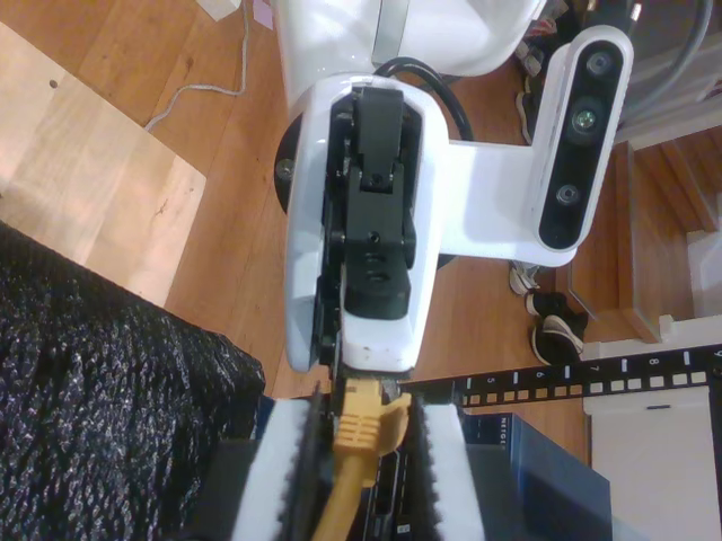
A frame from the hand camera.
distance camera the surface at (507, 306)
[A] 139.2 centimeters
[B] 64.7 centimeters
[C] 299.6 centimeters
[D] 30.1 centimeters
C

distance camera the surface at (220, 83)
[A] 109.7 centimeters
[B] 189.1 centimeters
B

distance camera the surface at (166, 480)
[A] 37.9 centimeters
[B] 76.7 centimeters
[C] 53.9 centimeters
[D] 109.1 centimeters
C

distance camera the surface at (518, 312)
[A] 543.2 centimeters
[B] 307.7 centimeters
B

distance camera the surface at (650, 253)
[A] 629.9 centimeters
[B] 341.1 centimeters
B

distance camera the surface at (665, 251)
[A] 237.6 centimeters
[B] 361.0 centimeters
B

